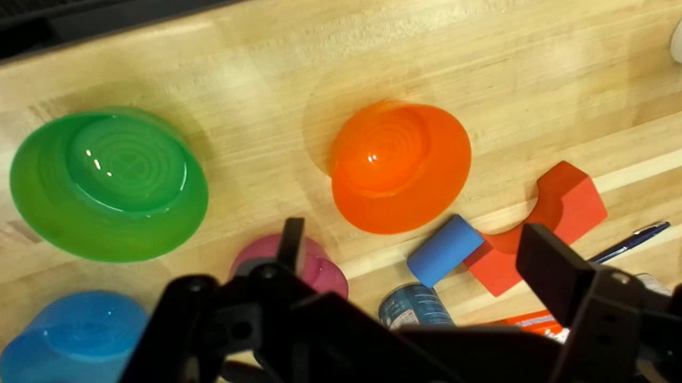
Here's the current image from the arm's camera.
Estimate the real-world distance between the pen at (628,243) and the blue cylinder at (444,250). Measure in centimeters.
30.2 centimeters
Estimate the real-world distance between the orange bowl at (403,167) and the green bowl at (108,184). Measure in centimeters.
24.6 centimeters
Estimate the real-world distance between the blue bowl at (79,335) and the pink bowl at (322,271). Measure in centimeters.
24.1 centimeters
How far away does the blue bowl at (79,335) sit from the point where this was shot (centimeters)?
37.5 centimeters
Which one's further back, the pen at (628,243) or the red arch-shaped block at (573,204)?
the pen
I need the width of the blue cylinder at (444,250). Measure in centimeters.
4.0 centimeters
